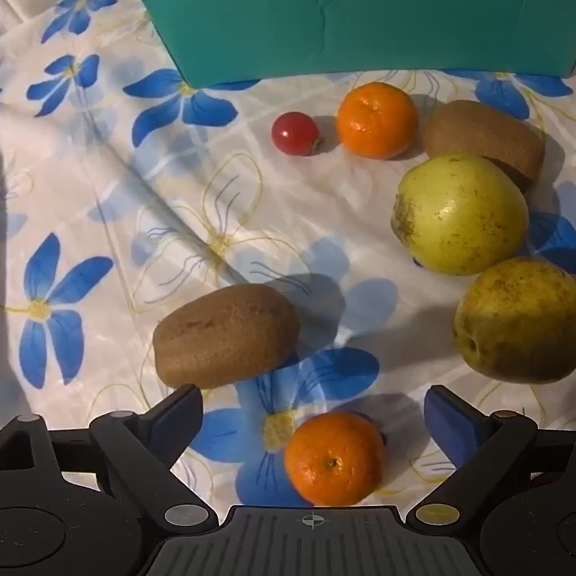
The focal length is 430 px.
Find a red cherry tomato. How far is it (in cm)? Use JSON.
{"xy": [296, 135], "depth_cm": 23.3}
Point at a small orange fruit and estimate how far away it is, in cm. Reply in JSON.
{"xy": [378, 116], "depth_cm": 21.0}
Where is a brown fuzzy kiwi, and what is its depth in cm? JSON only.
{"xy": [469, 127], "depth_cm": 19.8}
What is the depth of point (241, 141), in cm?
25.8
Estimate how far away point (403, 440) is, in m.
0.191
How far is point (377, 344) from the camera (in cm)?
20.8
